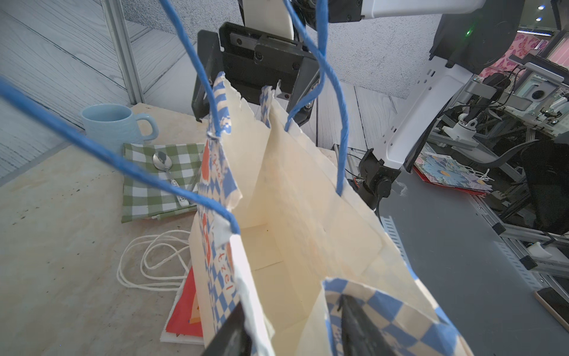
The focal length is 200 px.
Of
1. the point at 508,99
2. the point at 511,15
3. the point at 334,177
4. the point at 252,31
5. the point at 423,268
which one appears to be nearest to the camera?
the point at 334,177

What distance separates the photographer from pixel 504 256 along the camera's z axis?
0.55m

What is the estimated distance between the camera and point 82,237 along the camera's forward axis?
322 mm

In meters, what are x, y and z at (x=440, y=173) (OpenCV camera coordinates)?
(0.572, -0.056, 0.760)

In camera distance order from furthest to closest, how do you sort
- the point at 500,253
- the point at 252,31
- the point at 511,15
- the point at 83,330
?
the point at 500,253 > the point at 511,15 > the point at 83,330 > the point at 252,31

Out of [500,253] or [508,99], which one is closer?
[500,253]

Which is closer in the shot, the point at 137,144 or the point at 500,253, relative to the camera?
the point at 137,144

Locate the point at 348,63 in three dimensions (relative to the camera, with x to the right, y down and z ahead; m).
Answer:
(0.180, -0.369, 0.627)

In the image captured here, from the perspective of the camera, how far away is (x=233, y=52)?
208 mm

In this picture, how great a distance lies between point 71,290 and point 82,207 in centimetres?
14.7

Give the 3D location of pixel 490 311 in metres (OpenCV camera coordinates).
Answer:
(0.421, 0.242, 0.418)

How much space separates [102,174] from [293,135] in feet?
1.52

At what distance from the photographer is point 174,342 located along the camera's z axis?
26.4 centimetres

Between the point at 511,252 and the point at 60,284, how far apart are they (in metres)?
1.01

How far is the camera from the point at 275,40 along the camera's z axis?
0.640 ft

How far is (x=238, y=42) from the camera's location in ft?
0.65

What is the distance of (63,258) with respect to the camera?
0.971 feet

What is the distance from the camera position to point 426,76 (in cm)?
35.4

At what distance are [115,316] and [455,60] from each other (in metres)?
0.61

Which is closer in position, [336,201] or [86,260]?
[336,201]

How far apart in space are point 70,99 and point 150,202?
352 mm

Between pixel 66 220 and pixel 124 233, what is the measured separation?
0.306 ft

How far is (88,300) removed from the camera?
0.27 metres
